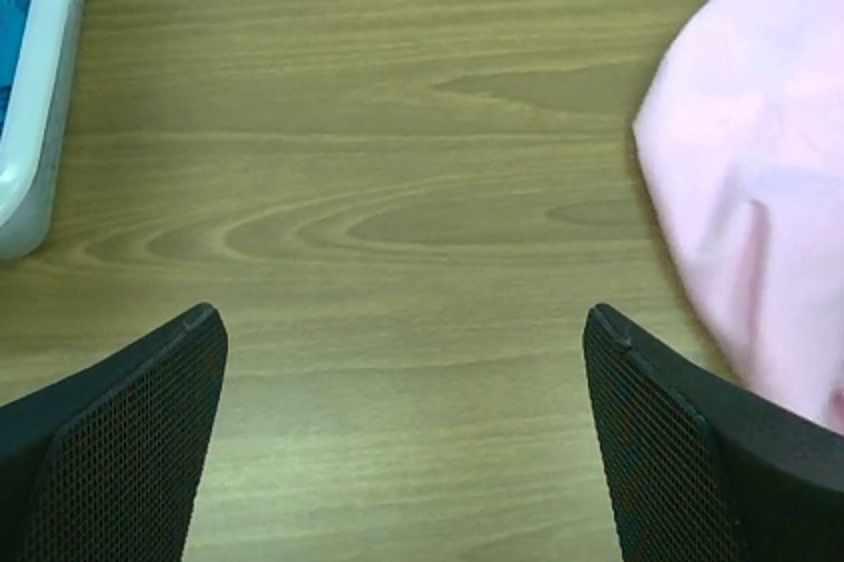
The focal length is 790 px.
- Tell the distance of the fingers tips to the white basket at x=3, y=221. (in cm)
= 17.2
